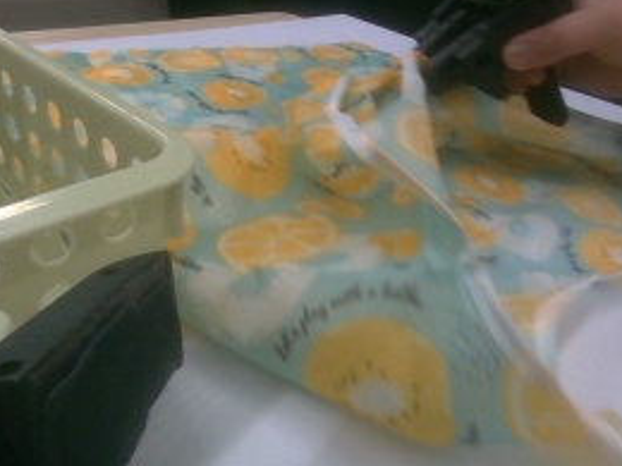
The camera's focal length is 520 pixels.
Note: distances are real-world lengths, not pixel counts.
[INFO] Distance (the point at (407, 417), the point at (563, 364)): 3 in.
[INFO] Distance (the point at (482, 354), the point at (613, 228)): 7 in.
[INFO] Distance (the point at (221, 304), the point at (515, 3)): 8 in.
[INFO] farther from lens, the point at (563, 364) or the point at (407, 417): The point at (563, 364).
